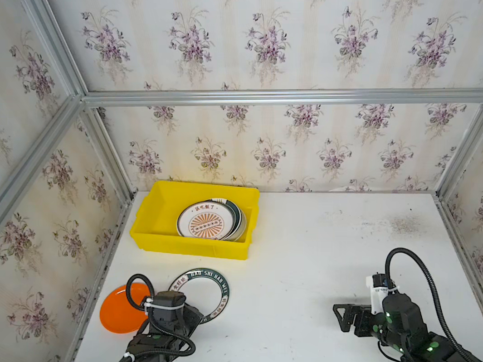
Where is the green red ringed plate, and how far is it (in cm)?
(238, 229), 106.7 cm
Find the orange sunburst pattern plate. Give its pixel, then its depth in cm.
(207, 220), 108.0 cm
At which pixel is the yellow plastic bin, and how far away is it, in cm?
(158, 212), 116.7 cm
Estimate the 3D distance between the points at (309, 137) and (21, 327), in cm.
95.5
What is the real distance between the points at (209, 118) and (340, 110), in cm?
43.0
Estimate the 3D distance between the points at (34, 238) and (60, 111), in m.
0.344
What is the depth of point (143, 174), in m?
1.215
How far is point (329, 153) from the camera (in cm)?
119.1
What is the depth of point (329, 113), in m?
1.078
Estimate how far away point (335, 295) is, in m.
0.971
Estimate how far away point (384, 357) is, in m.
0.745
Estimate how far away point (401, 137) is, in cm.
113.6
